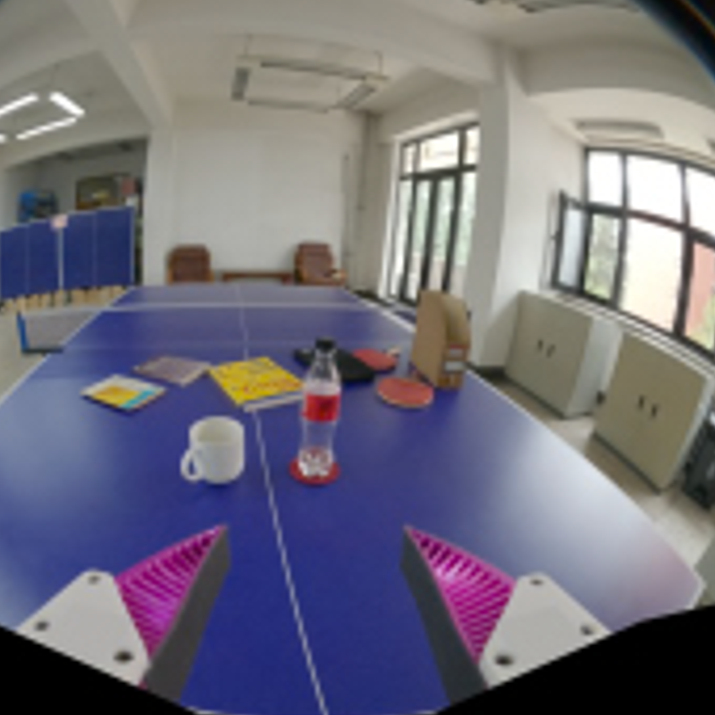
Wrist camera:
range offset the spot at pixel (220, 98) behind the spot at pixel (149, 363) - 3.76 metres.
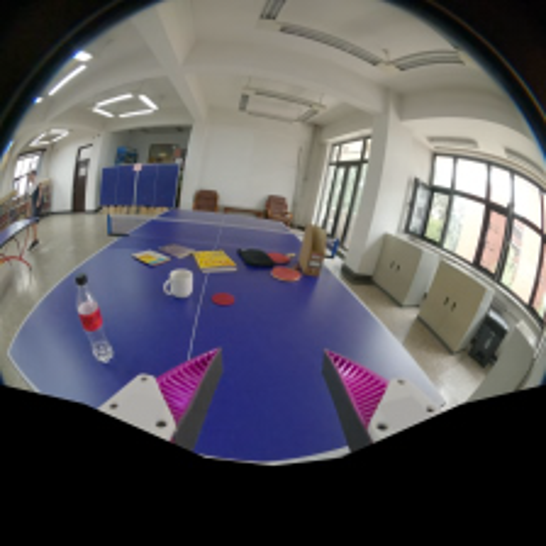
range offset the spot at pixel (149, 210) behind the spot at pixel (213, 415) - 5.31 metres.
